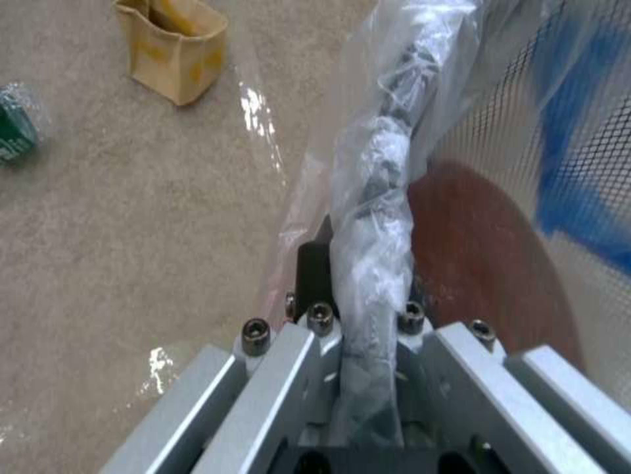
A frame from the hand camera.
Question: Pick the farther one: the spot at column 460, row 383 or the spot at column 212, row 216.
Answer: the spot at column 212, row 216

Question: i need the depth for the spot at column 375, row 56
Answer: 12.2 centimeters

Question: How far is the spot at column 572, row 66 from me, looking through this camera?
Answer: 16.3 centimeters

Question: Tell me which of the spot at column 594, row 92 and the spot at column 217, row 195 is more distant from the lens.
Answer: the spot at column 217, row 195

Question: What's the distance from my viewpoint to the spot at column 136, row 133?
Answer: 47.0 centimeters

